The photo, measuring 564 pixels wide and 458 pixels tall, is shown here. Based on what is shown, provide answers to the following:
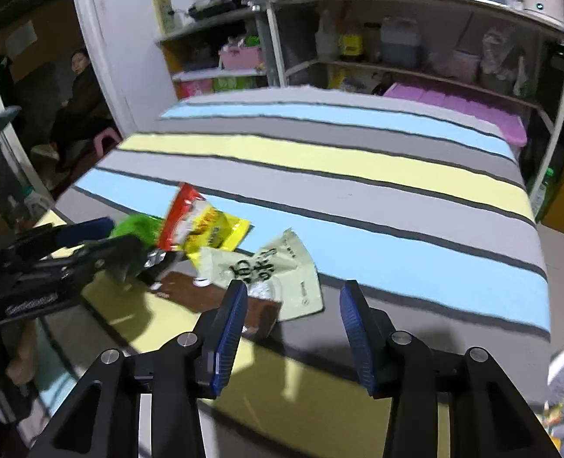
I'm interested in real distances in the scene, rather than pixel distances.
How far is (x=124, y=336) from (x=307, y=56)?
1.219 meters

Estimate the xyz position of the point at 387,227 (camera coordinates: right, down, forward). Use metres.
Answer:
(0.076, 0.000, 0.184)

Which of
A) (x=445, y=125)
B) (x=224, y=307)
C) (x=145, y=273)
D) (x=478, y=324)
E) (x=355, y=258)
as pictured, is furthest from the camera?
(x=445, y=125)

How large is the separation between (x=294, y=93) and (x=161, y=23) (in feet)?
3.969

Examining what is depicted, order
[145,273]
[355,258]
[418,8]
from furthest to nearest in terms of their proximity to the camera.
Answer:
[418,8], [145,273], [355,258]

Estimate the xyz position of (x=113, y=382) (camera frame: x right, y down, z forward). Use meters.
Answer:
(-0.048, 0.043, 0.055)

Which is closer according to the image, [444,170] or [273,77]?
[444,170]

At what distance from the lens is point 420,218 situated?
0.184 m

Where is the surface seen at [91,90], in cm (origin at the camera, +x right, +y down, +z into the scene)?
(-143.3, -100.6, 141.5)

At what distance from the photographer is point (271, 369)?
133mm

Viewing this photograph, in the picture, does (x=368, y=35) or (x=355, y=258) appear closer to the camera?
(x=355, y=258)

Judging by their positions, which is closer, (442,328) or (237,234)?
(442,328)

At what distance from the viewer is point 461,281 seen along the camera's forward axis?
0.142 metres

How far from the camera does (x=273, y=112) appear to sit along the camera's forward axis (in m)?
0.352

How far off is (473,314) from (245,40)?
114.3 centimetres

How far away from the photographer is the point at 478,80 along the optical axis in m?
0.699

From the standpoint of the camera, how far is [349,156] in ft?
0.830

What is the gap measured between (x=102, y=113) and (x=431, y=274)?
7.422 ft

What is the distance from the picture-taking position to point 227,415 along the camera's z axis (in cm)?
11.7

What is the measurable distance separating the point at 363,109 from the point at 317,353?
1.012 ft

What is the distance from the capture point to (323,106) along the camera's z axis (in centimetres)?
34.2

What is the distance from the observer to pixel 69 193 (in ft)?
1.077

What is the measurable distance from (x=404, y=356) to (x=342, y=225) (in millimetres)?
134
